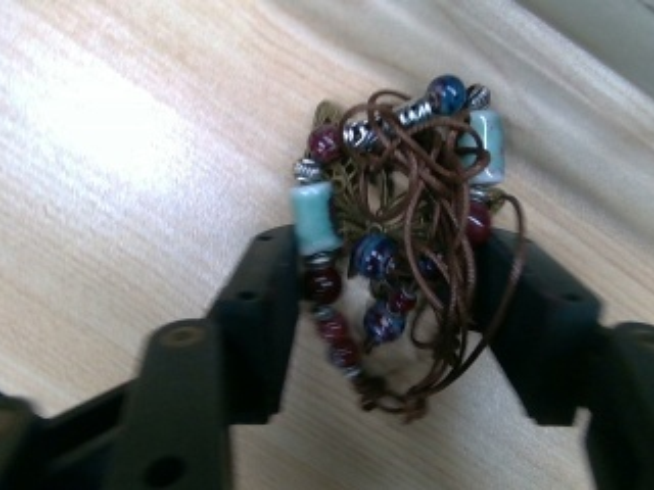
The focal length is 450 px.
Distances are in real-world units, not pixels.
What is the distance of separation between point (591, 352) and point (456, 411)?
0.183 ft

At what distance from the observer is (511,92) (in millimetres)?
97

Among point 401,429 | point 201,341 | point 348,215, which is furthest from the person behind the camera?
point 401,429

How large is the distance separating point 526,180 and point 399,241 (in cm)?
3.8

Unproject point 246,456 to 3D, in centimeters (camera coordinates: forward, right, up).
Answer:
(12.3, -2.2, -5.8)

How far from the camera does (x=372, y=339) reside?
0.315 feet

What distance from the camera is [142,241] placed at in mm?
113

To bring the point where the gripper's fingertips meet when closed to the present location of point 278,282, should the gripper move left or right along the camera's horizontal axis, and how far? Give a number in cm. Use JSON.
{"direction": "left", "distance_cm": 2.3}

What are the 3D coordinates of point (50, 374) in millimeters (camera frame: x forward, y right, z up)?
(123, -74, -35)

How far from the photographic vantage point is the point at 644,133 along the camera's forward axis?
96 mm

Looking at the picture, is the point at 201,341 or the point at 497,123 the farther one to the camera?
the point at 497,123

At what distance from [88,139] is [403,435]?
0.109m

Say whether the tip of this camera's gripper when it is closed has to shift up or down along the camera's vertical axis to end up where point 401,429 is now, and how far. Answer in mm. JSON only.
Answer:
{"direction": "down", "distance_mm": 43}

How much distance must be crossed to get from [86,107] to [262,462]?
10.2 centimetres

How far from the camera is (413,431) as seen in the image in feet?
0.383

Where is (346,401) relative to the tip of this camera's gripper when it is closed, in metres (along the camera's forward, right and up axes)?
(0.005, -0.010, -0.035)

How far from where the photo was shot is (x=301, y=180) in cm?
9.1

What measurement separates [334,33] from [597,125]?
0.207 ft

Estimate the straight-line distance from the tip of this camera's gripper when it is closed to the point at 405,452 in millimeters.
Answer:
50

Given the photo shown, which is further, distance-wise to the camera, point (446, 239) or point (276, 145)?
point (276, 145)

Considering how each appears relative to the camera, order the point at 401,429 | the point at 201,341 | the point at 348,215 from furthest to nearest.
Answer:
the point at 401,429 → the point at 348,215 → the point at 201,341

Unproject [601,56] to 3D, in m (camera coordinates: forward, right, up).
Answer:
(0.094, 0.060, 0.042)

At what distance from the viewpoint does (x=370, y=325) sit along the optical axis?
9.2 centimetres

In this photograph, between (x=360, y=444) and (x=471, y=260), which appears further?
(x=360, y=444)

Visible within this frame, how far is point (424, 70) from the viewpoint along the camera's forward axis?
0.323 feet

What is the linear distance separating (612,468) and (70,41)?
133 mm

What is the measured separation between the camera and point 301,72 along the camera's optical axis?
0.332ft
